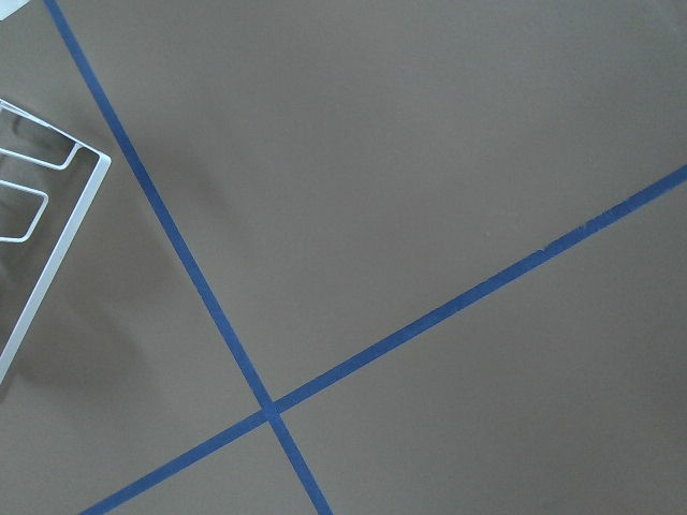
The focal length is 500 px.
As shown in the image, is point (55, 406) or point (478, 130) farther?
point (55, 406)

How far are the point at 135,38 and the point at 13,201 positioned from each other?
6.62 inches

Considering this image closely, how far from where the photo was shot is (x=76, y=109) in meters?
0.41

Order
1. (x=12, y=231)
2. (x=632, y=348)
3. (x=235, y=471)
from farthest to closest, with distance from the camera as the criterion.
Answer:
(x=12, y=231)
(x=235, y=471)
(x=632, y=348)

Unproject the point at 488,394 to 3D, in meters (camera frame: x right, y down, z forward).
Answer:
(0.104, 0.096, 0.358)

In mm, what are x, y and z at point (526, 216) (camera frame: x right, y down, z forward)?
(132, -32, 361)

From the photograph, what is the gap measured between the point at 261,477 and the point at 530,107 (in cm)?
34.0

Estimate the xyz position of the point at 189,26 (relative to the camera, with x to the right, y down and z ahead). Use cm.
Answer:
(-12.5, -18.9, 40.2)

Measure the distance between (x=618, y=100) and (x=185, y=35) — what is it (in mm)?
335

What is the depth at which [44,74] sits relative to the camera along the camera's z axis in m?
0.42

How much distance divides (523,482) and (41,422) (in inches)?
14.73

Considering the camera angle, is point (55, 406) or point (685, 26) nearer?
point (685, 26)

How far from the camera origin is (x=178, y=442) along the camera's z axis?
1.263 ft

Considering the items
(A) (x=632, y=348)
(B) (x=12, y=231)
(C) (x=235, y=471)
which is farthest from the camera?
(B) (x=12, y=231)

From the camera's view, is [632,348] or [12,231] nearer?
[632,348]

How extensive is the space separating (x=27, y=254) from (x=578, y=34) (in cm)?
46.0

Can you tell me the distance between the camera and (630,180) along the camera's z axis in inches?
13.90

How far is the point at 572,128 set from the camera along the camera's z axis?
1.181 feet

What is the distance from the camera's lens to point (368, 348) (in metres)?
0.37

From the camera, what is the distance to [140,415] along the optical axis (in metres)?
0.39

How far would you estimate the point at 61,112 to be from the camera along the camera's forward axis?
1.350ft

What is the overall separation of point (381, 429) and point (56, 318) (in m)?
0.27

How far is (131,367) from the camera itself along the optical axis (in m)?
0.39
